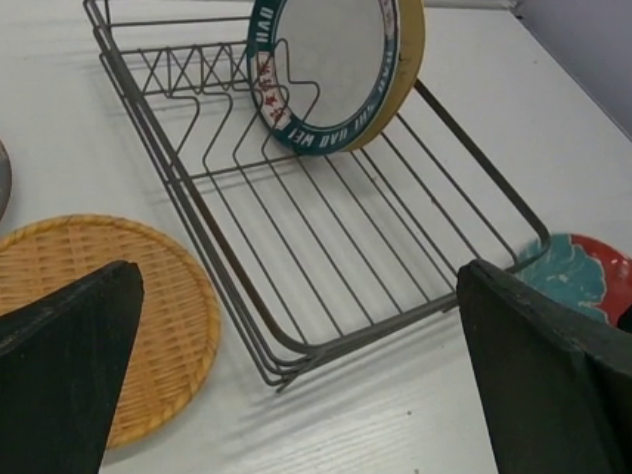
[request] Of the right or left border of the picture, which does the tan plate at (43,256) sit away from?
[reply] right
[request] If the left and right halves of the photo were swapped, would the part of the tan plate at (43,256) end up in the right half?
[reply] yes
